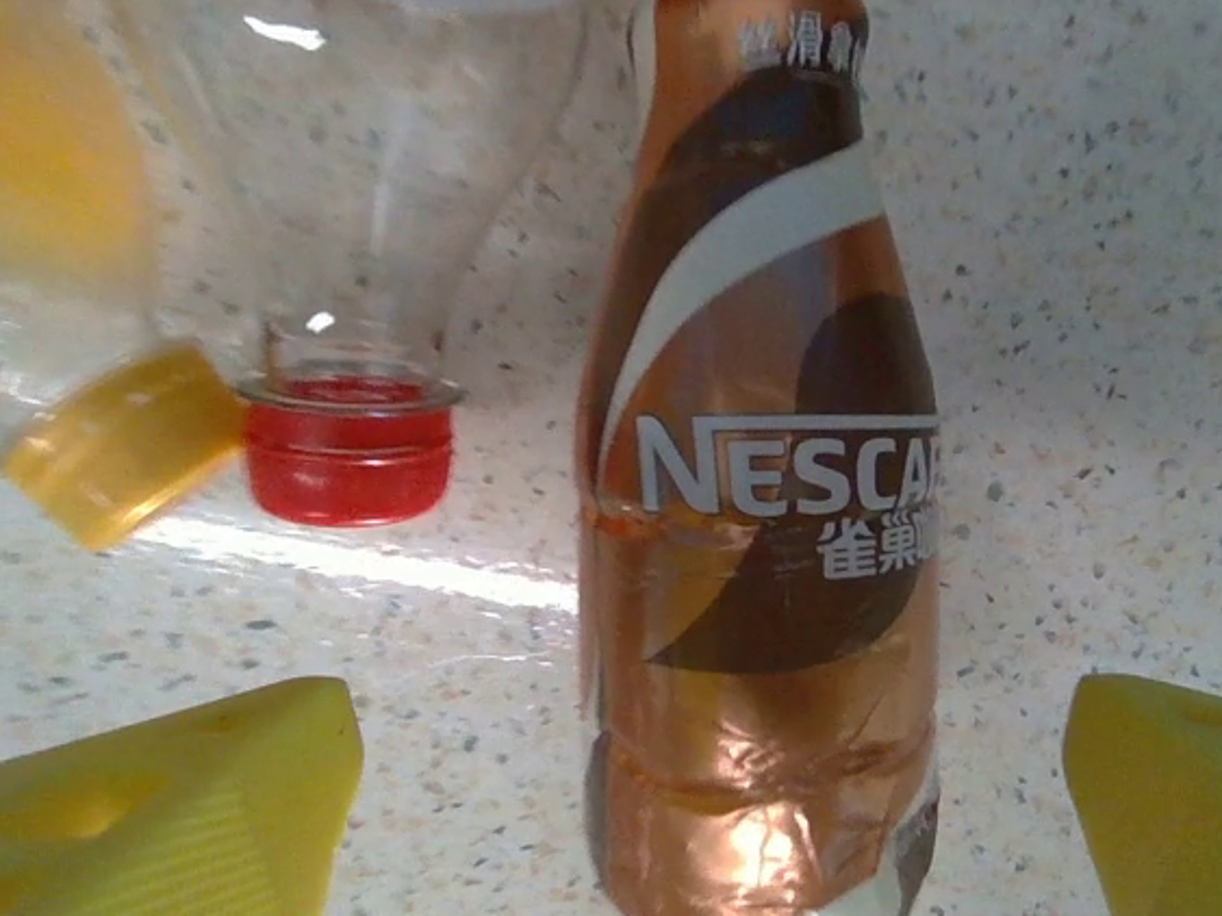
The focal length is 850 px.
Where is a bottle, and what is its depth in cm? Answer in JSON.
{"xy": [760, 448], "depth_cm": 10.6}
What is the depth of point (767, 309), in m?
0.109
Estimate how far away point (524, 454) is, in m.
0.163
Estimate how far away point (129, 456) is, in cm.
12.0
